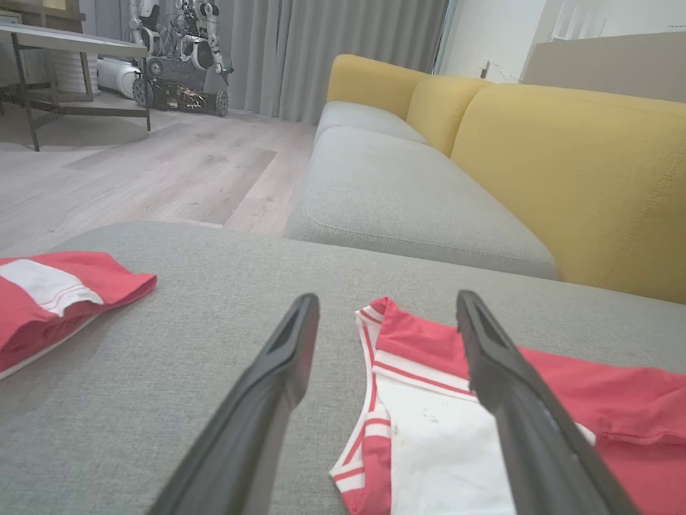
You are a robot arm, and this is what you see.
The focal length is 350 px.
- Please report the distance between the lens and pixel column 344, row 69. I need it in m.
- 2.648 m.
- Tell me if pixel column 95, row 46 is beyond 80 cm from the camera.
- Yes.
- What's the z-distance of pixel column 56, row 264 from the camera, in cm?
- 30.5 cm.
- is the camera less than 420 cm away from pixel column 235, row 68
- Yes.
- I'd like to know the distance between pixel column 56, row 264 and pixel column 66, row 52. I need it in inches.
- 124.1 in.
